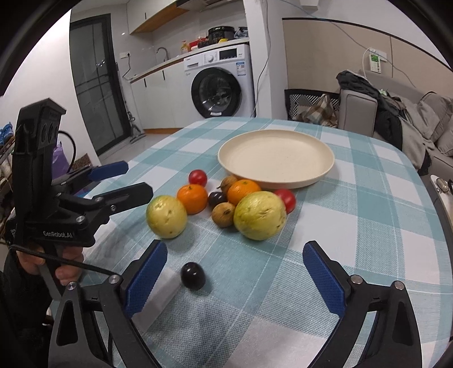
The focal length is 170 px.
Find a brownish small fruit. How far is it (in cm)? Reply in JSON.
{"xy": [224, 211], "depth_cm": 18.3}
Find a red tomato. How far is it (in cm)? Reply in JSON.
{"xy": [286, 196], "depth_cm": 18.8}
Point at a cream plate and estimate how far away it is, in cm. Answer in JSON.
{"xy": [277, 158], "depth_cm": 29.7}
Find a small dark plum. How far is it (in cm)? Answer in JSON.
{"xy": [192, 274], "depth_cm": 13.4}
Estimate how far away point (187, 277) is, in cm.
13.3
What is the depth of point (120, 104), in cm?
172.7
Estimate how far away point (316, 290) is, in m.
0.126
